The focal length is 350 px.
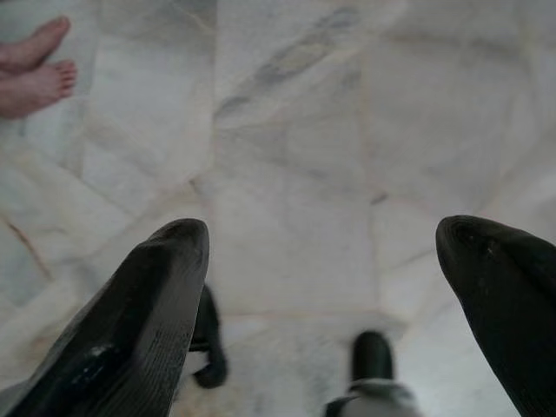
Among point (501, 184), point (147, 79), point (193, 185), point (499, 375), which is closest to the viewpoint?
point (499, 375)

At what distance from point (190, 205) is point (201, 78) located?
0.984 ft

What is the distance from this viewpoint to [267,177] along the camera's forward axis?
720mm

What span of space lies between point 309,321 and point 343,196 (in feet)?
0.779

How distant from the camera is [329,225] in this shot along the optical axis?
67.1 centimetres

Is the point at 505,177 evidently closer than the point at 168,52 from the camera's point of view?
Yes

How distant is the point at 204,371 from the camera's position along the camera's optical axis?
633 millimetres

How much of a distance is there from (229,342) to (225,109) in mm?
479

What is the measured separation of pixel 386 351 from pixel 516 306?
1.970 feet

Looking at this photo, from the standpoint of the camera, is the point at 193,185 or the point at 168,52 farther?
the point at 168,52

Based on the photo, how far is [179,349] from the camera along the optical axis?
0.253ft

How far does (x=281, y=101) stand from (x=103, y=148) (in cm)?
43.9

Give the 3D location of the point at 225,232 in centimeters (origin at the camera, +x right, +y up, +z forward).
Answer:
(-9.7, -5.6, 71.7)

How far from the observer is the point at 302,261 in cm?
67.0

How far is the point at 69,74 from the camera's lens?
2.979 ft

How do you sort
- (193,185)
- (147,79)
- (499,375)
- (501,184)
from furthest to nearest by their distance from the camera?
(147,79) → (193,185) → (501,184) → (499,375)

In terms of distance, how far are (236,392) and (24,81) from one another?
2.897 feet

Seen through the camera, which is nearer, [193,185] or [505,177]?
[505,177]

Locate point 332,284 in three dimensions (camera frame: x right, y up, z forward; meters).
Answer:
(0.107, -0.146, 0.650)

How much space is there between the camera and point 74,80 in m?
0.907

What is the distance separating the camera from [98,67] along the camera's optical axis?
901 mm

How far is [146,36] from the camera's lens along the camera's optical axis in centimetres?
89.0

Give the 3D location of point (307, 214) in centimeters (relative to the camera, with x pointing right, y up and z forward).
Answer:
(6.5, -1.9, 68.6)
